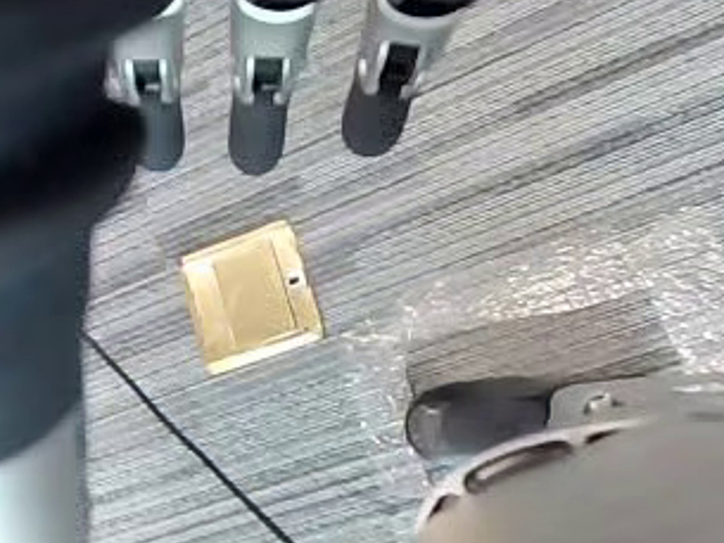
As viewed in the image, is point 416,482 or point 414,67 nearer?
point 414,67

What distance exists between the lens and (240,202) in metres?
0.66

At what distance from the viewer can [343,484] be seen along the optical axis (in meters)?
0.62

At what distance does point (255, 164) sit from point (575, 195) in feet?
1.58

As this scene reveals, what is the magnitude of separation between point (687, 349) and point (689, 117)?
182mm

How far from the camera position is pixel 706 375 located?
0.59 metres

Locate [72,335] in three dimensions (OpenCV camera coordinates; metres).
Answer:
(-0.025, 0.006, 0.058)

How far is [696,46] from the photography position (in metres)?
0.61

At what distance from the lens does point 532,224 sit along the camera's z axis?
2.022ft

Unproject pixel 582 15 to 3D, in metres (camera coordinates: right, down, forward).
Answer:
(0.179, -0.213, 0.627)

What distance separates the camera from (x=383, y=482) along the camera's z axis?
0.61 metres

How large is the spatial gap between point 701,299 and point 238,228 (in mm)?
379

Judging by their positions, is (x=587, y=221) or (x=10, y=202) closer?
(x=10, y=202)

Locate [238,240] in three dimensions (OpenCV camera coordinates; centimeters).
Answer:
(-11.4, -2.9, 64.9)

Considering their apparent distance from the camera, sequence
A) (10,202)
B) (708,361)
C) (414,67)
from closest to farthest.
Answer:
(10,202), (414,67), (708,361)

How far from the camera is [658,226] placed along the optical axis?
0.60 m

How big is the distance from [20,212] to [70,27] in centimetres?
1.3

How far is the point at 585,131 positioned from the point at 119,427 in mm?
486

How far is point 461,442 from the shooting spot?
1.788ft

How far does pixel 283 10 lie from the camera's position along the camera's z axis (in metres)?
0.12

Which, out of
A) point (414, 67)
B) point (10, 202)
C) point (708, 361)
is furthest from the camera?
point (708, 361)

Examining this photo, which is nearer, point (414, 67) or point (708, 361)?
point (414, 67)

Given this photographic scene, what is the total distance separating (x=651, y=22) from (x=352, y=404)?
1.302 feet
